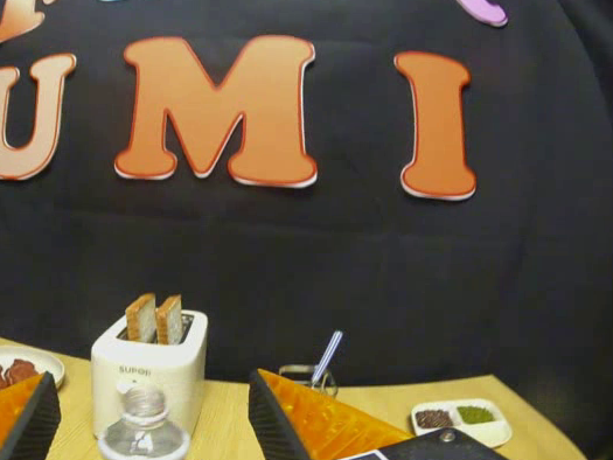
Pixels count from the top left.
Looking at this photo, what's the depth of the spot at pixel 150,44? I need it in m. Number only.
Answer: 0.577
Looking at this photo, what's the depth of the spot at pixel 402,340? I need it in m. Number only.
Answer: 0.621
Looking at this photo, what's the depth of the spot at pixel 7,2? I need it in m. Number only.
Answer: 0.577
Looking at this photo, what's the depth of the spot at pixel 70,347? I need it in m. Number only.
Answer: 0.589
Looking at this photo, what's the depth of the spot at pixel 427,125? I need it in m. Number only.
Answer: 0.613
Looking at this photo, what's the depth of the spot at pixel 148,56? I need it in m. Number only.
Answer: 0.577
